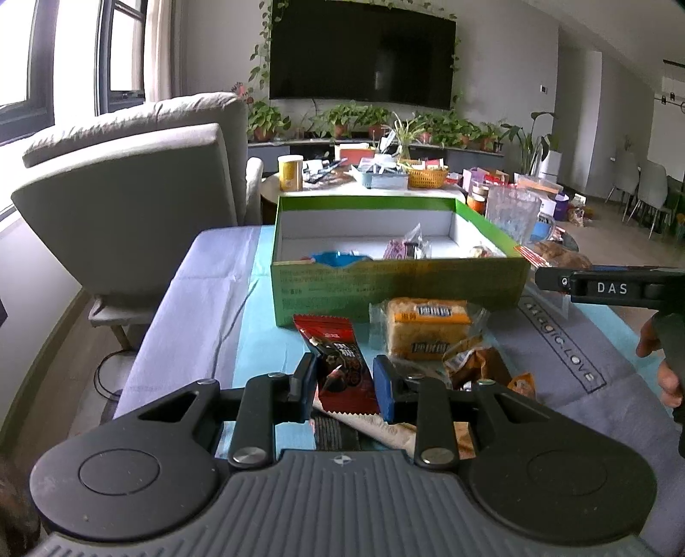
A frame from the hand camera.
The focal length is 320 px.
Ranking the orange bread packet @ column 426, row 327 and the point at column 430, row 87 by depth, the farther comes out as the point at column 430, row 87.
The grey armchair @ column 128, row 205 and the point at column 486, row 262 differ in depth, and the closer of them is the point at column 486, row 262.
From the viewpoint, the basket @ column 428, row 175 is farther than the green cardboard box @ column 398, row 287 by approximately 810 mm.
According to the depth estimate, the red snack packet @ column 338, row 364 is 141 mm from the camera.
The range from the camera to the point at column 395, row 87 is 2278 mm.
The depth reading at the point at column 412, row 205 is 466 mm.
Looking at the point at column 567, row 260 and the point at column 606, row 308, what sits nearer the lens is the point at column 567, row 260.
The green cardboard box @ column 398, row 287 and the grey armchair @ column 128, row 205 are 586 mm apart.
